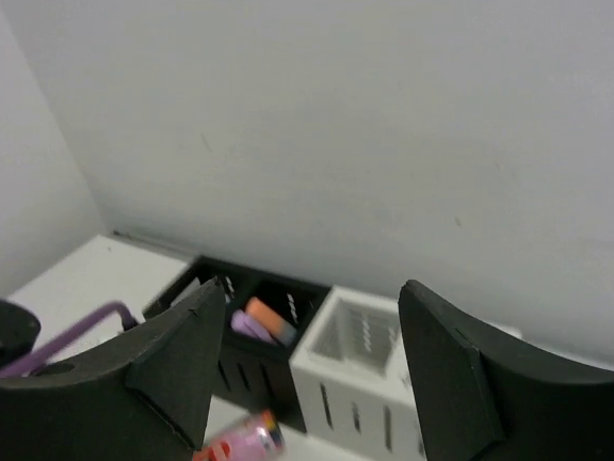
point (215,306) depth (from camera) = 136 mm
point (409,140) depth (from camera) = 492 mm
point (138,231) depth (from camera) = 911 mm
